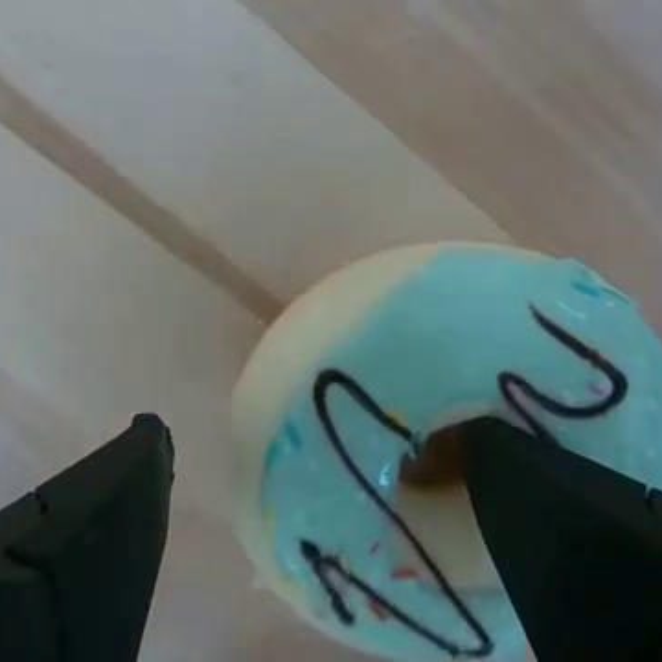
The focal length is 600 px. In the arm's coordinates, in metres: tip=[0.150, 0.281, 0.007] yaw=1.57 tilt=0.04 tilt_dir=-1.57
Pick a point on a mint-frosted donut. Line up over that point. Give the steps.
Mint-frosted donut: pixel (482, 331)
Spot straight below the gripper: (321, 439)
Offset right in the image: about 0.024 m
Offset up in the image: about 0.024 m
Image right, in the arm's axes = (cos(yaw), sin(yaw)) = (cos(1.57), sin(1.57)) = (0.001, 1.000)
Image up, in the arm's axes = (-sin(yaw), cos(yaw)) = (-1.000, 0.001)
Move = offset right * image right + offset up * image up = 0.024 * (0.001, 1.000) + 0.024 * (-1.000, 0.001) = (-0.024, 0.024) m
New position = tip + move = (0.150, 0.281) + (-0.024, 0.024) = (0.126, 0.305) m
Distance to move = sqrt((-0.024)^2 + 0.024^2) = 0.034 m
Already lined up (within 0.02 m)? 0.034 >= 0.02, so no
